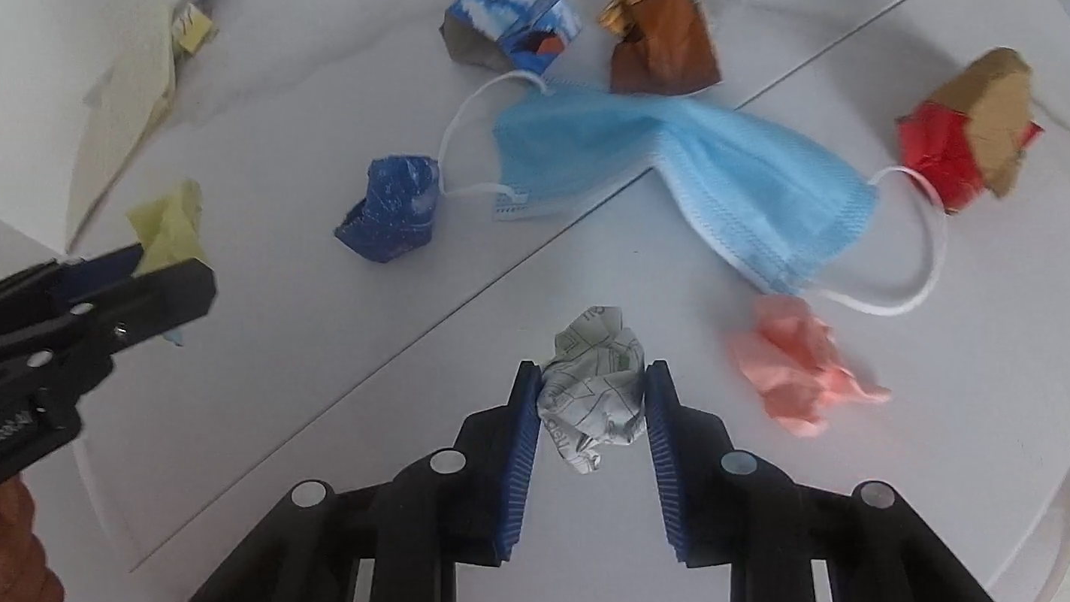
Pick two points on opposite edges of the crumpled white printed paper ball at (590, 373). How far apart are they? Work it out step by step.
Actual size ≈ 4.9 cm
Edges: (590, 307), (590, 473)
Apparent size = 473 - 307 = 166 px
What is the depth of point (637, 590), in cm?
13.6
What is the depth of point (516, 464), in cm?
8.1
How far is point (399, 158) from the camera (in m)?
0.182
